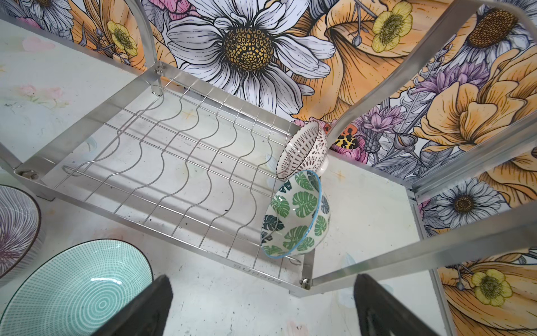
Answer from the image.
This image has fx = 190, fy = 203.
Would the right arm have the shorter reach to the blue floral bowl near 81,287, if arms stood at the photo's left and right edges?
A: yes B: no
Answer: B
Suppose the planner mirrors the frame horizontally. Which side, right or left, holds the blue floral bowl near 81,287?
A: left B: right
Answer: B
